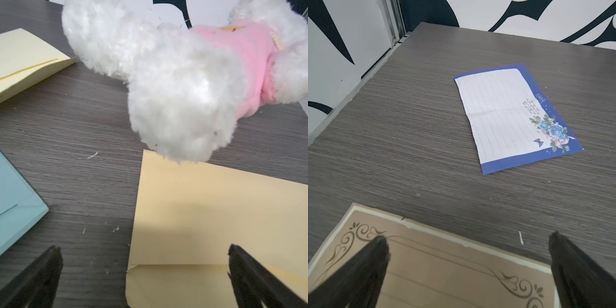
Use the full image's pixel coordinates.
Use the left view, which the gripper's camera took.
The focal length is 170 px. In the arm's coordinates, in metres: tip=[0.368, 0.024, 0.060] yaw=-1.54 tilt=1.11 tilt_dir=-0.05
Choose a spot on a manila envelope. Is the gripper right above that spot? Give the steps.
Manila envelope: at (231, 213)
Spot straight below the gripper: (140, 264)
Error right in the picture ≈ 0.083 m
Error up in the picture ≈ 0.039 m
Picture right, in the arm's axes = (cos(yaw), sin(yaw)) = (cos(-1.54), sin(-1.54)) = (0.031, -1.000)
Picture up, in the arm's axes = (-sin(yaw), cos(yaw)) = (1.000, 0.031)
Move = error right * picture right + error up * picture up = 0.083 * (0.031, -1.000) + 0.039 * (1.000, 0.031) = (0.042, -0.082) m
New position = tip + move = (0.368, 0.024) + (0.042, -0.082) = (0.410, -0.058) m
Length of the move = sqrt(0.042^2 + (-0.082)^2) = 0.092 m
Lined up (within 0.02 m)? 0.092 >= 0.02, so no
